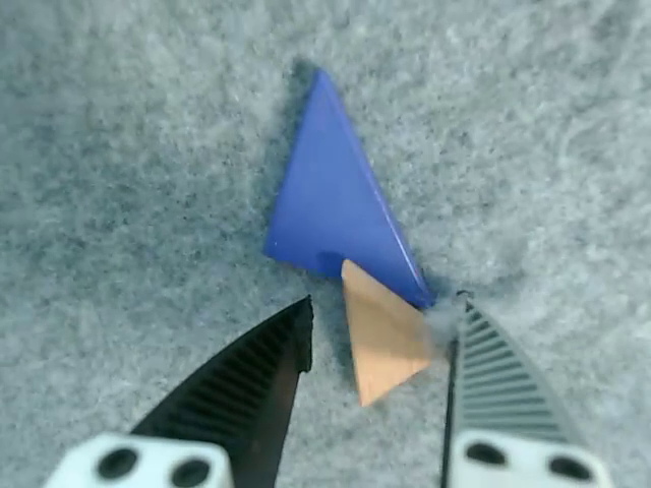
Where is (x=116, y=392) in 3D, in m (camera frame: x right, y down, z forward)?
(-0.066, 0.047, 0.147)

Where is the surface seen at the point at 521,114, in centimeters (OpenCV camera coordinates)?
(4.7, -3.1, 11.0)

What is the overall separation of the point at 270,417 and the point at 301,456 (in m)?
0.059

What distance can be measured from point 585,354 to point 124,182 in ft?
0.442

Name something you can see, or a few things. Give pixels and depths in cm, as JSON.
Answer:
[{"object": "blue triangle", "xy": [332, 204], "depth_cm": 11.7}, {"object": "tan triangle", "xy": [381, 341], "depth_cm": 12.3}]

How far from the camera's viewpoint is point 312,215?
4.68 inches

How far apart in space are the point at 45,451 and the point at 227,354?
103 mm

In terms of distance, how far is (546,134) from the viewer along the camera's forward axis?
0.111 m

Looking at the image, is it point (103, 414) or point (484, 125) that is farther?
point (103, 414)

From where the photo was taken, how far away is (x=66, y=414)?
15.2 cm

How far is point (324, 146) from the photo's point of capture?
0.113 m

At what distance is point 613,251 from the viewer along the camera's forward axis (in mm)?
117

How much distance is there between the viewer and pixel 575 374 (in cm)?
12.9

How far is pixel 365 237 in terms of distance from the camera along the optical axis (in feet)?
0.392

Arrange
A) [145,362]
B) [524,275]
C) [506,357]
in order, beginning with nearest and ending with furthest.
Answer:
[506,357] → [524,275] → [145,362]

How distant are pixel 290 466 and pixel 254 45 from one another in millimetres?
125

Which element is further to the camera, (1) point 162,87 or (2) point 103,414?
(2) point 103,414

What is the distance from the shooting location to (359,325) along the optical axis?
0.121 m
